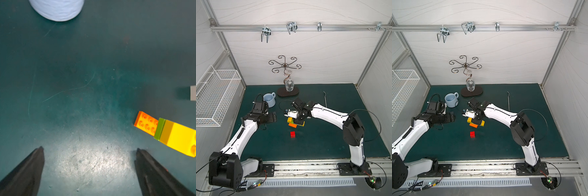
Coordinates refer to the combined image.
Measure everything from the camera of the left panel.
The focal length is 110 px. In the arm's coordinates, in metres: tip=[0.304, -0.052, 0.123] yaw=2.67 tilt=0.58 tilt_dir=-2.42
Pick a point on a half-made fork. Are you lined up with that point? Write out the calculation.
Half-made fork: at (173, 134)
Going straight down, the gripper lands at: (76, 127)
Offset right in the picture ≈ 0.116 m
Offset up in the picture ≈ 0.003 m
Picture right, in the arm's axes = (cos(yaw), sin(yaw)) = (cos(2.67), sin(2.67)) = (-0.891, 0.454)
Picture up, in the arm's axes = (-sin(yaw), cos(yaw)) = (-0.454, -0.891)
Move = offset right * picture right + offset up * picture up = 0.116 * (-0.891, 0.454) + 0.003 * (-0.454, -0.891) = (-0.105, 0.050) m
Goal = tip + move = (0.304, -0.052) + (-0.105, 0.050) = (0.199, -0.002) m
Length of the move = sqrt((-0.105)^2 + 0.050^2) = 0.116 m
Lined up (within 0.02 m)? 0.116 >= 0.02, so no
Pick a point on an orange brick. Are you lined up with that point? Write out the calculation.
Orange brick: at (146, 122)
Going straight down, the gripper lands at: (76, 127)
Offset right in the picture ≈ 0.139 m
Offset up in the picture ≈ 0.003 m
Picture right, in the arm's axes = (cos(yaw), sin(yaw)) = (cos(2.67), sin(2.67)) = (-0.891, 0.454)
Picture up, in the arm's axes = (-sin(yaw), cos(yaw)) = (-0.454, -0.891)
Move = offset right * picture right + offset up * picture up = 0.139 * (-0.891, 0.454) + 0.003 * (-0.454, -0.891) = (-0.125, 0.060) m
Goal = tip + move = (0.304, -0.052) + (-0.125, 0.060) = (0.179, 0.008) m
Length of the move = sqrt((-0.125)^2 + 0.060^2) = 0.139 m
Lined up (within 0.02 m)? 0.139 >= 0.02, so no
